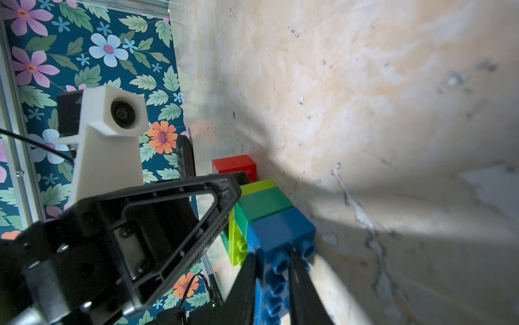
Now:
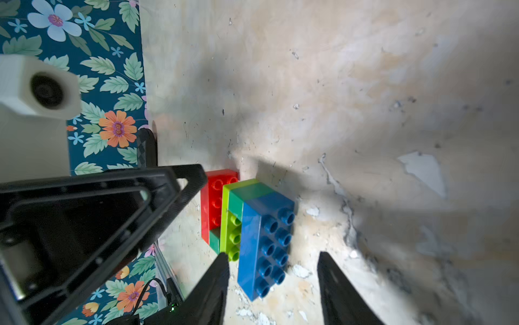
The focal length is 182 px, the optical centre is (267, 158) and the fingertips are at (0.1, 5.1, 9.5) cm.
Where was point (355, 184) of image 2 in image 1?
[386, 211]
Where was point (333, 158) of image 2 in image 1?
[350, 169]
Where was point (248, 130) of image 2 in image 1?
[256, 134]
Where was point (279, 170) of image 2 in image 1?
[289, 182]
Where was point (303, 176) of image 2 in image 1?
[314, 191]
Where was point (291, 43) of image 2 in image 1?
[289, 18]
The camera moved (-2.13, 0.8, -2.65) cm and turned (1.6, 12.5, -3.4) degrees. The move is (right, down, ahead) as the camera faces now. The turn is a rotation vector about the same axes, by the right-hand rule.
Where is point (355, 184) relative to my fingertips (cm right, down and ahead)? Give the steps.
Same point in image 1: (386, 211)
Lens distortion: small
With the camera's turn undone = (386, 211) rotated by (-1.6, -12.5, 3.4) degrees = (333, 216)
Shift in y = 216 - 184 = 32 px
Pixels from centre = 216 - 158 = 58 px
Depth = (focal length * move down - pixels from centre * move ahead) / shift = (182 * 0.8 - 58 * (-2.65)) / 32 = (145.6 - (-153.7)) / 32 = 299.3 / 32 = 9.4 cm
Right of the camera = (x - centre x) * depth / focal length = (355 - 267) * 9.4 / 182 = 4.5 cm
Down from the camera = (y - centre y) * depth / focal length = (184 - 158) * 9.4 / 182 = 1.3 cm
Offset = (right, down, depth) - fingertips = (4.5, 1.3, 9.4) - (0.1, 5.1, 9.5) = (4.4, -3.8, -0.1) cm
Between the fingers? no
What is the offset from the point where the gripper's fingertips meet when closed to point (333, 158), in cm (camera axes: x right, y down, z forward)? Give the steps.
Same point in image 1: (350, 169)
Lens distortion: small
With the camera's turn undone = (350, 169) rotated by (-1.6, -12.5, 3.4) degrees = (305, 177)
Shift in x = 305 - 333 = -28 px
Pixels from centre = 305 - 267 = 38 px
Depth = (focal length * move right - pixels from centre * move ahead) / shift = (182 * (-2.13) - 38 * (-2.65)) / (-28) = (-387.66 - (-100.7)) / (-28) = -286.96 / (-28) = 10.2 cm
Right of the camera = (x - centre x) * depth / focal length = (333 - 267) * 10.2 / 182 = 3.7 cm
Down from the camera = (y - centre y) * depth / focal length = (158 - 158) * 10.2 / 182 = 0.0 cm
Offset = (right, down, depth) - fingertips = (3.7, 0.0, 10.2) - (0.1, 5.1, 9.5) = (3.6, -5.1, 0.7) cm
Between the fingers? no
